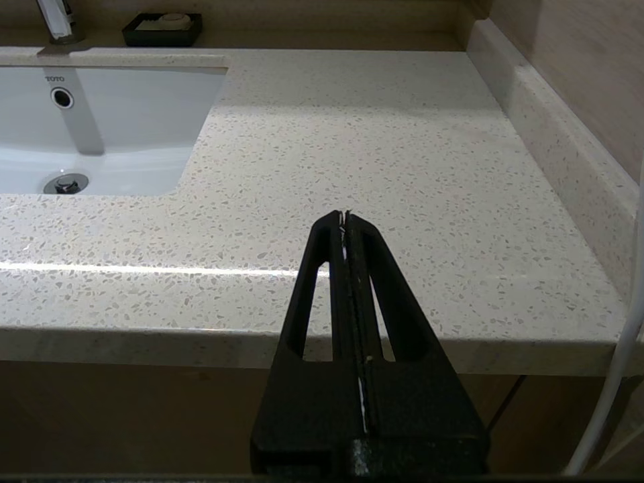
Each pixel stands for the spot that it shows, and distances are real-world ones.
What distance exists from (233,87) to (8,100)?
35.0cm

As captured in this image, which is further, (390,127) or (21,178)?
(21,178)

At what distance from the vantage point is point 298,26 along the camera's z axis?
2.005ft

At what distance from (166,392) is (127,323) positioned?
0.094 m

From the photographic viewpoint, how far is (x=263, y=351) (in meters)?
0.253

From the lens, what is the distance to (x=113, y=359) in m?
0.264

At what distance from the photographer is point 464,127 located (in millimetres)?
410

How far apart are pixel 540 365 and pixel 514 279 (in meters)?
0.053

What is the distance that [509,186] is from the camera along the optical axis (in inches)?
13.52

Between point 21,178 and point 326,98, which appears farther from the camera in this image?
point 21,178

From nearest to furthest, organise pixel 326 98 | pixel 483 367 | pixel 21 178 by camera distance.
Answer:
pixel 483 367 < pixel 326 98 < pixel 21 178

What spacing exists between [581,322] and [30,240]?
36.1cm

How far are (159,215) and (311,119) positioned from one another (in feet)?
0.600

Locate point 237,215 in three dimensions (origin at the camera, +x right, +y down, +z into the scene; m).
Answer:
(-0.062, -0.019, 0.316)

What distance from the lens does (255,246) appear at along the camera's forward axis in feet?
0.958

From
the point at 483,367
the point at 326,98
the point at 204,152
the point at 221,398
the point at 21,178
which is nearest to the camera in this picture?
the point at 483,367

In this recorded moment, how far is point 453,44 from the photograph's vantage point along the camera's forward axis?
571 mm

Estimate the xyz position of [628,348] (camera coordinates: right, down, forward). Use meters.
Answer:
(0.171, 0.060, 0.242)

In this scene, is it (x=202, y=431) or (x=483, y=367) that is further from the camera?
(x=202, y=431)

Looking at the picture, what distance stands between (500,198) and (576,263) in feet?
0.240

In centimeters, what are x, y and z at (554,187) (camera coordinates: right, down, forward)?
(18.1, -4.2, 33.9)

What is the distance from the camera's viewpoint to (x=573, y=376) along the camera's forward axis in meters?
0.261

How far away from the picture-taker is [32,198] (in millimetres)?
331
